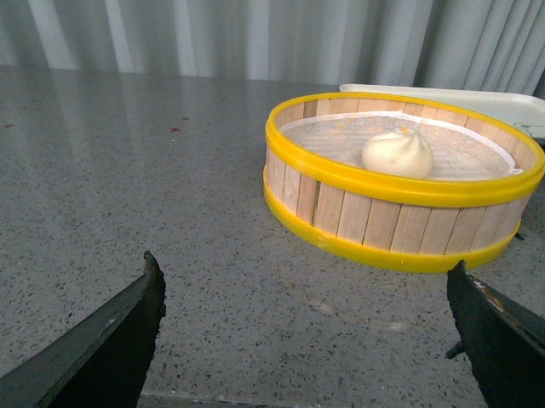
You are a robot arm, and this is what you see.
Is the cream-white bun at pixel (398, 153) left or right of the fingertips from this viewpoint?
right
can you tell me if the cream-white bun at pixel (398, 153) is down or up from the yellow-rimmed wooden steamer basket at pixel (400, 221) in the picture?
up
Right or left — which way should the gripper go to back away from the yellow-rimmed wooden steamer basket at pixel (400, 221)?
left
